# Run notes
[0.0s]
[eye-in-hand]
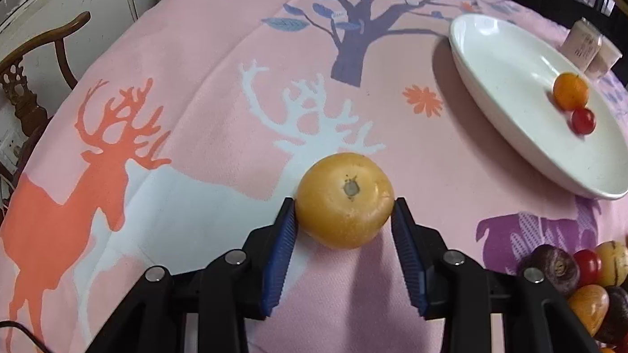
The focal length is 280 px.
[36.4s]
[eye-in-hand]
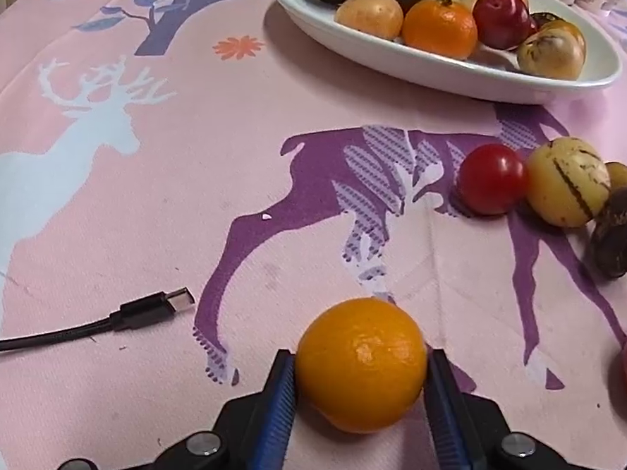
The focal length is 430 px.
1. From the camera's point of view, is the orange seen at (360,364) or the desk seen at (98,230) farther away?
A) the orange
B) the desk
B
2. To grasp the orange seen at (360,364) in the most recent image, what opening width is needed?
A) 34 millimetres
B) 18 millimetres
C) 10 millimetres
A
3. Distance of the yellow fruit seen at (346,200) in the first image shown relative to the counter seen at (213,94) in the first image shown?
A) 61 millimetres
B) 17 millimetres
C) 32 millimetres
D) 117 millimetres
D
